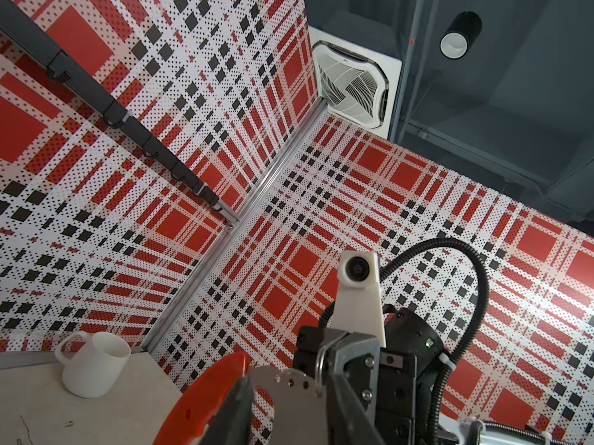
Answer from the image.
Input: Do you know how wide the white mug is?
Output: 14.2 cm
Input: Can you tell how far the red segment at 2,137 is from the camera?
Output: 36.7 cm
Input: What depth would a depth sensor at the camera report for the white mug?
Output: 51.9 cm
